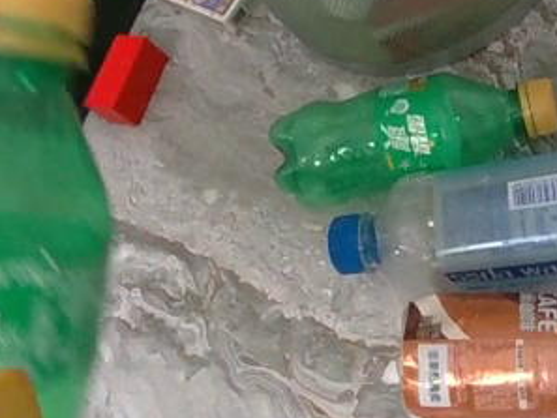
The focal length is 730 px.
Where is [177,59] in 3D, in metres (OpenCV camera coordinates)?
(-0.076, -0.114, 0.563)

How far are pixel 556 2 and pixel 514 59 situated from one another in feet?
0.150

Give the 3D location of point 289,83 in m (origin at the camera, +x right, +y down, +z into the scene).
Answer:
(0.008, -0.087, 0.504)

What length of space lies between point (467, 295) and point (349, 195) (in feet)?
0.334

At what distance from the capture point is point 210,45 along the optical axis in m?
0.551

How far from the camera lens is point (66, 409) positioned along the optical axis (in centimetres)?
18.4

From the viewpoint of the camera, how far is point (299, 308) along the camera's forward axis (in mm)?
440

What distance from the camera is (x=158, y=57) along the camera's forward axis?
557 mm

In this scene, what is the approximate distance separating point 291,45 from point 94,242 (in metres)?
0.360

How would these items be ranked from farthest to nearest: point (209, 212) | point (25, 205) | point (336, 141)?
point (209, 212), point (336, 141), point (25, 205)

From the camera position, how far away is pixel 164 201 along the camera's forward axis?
517 millimetres

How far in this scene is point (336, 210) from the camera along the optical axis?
1.477 ft

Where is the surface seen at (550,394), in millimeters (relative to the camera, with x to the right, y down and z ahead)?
(116, 80, 310)

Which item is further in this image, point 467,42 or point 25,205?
point 467,42

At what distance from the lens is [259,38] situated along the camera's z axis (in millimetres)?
532

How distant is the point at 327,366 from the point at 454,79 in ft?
0.570

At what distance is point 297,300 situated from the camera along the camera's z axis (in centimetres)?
44.2

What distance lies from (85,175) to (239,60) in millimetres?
365

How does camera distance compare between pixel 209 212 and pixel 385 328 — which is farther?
pixel 209 212

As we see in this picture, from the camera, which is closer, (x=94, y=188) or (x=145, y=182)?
(x=94, y=188)

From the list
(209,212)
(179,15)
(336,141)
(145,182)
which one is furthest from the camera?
(179,15)

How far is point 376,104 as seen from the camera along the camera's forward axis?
0.392 metres

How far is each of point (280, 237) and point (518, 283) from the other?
0.520ft
